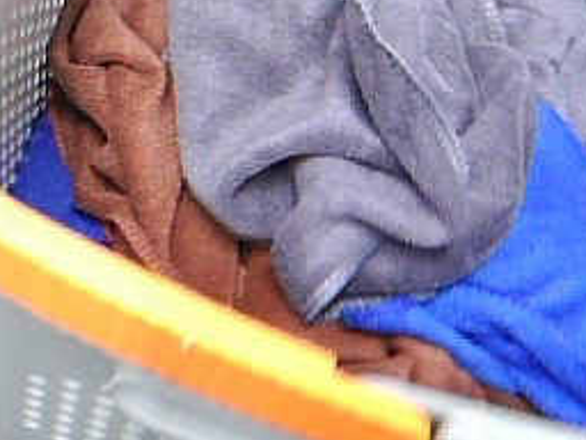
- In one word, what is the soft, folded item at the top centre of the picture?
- Cloth
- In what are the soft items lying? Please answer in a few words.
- A grey perforated basket
- Camera distance of the towel at <358, 97>?
- Approx. 39.0 centimeters.
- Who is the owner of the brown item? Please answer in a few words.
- The photo cannot show that.
